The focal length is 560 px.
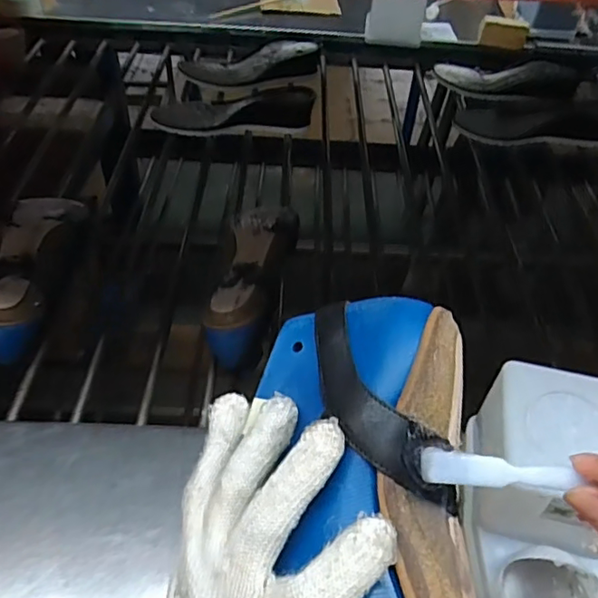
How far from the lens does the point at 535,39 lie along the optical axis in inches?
47.65

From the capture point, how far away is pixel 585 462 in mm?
247

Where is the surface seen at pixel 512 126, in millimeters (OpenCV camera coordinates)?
(387, -313, 1020)

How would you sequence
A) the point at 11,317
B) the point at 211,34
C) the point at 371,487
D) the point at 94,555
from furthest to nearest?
the point at 211,34, the point at 11,317, the point at 94,555, the point at 371,487

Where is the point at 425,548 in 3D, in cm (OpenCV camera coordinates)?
(5.3, 10.5, 23.6)

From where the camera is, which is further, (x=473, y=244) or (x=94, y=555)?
(x=473, y=244)

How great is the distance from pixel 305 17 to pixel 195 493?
1.163m

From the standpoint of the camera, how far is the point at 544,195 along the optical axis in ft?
3.246

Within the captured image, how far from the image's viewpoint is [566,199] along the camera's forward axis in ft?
3.210

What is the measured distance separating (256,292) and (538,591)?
36.5 cm

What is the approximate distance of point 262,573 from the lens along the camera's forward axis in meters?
0.235

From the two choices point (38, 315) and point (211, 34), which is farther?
point (211, 34)

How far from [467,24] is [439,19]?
0.060 meters

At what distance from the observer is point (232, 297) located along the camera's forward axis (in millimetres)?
596

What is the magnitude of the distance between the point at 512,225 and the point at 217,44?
713 mm

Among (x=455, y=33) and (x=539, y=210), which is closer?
(x=539, y=210)

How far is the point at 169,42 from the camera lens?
1208 mm

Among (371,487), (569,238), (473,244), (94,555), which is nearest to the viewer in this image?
(371,487)

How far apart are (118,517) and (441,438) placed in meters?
0.311

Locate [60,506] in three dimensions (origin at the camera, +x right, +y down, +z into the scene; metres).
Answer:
(-0.193, 0.168, 0.456)

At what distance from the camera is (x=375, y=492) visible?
0.246 m

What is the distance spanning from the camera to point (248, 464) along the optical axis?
0.856ft

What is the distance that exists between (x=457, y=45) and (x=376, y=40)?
0.560 feet
